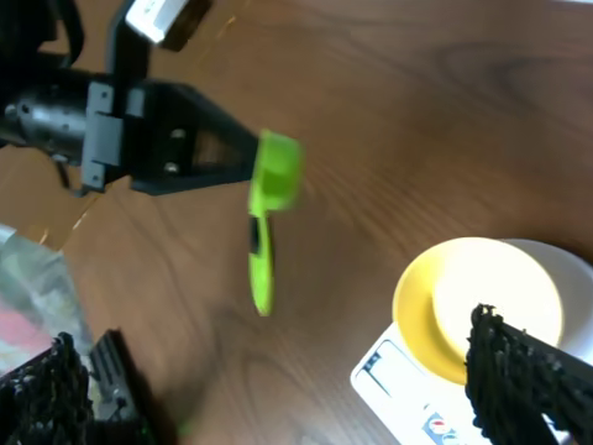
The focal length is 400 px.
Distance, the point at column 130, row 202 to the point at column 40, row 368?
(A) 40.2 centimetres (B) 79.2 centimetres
(B) 79.2 centimetres
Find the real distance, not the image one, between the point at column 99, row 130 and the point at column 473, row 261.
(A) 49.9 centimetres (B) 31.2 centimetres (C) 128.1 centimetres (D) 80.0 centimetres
(B) 31.2 centimetres
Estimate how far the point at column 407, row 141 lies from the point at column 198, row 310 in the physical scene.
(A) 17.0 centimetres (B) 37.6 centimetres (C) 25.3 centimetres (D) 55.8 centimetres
(B) 37.6 centimetres
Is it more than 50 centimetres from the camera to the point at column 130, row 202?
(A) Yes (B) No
(A) Yes
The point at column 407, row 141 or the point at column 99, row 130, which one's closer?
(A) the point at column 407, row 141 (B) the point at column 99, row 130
(B) the point at column 99, row 130
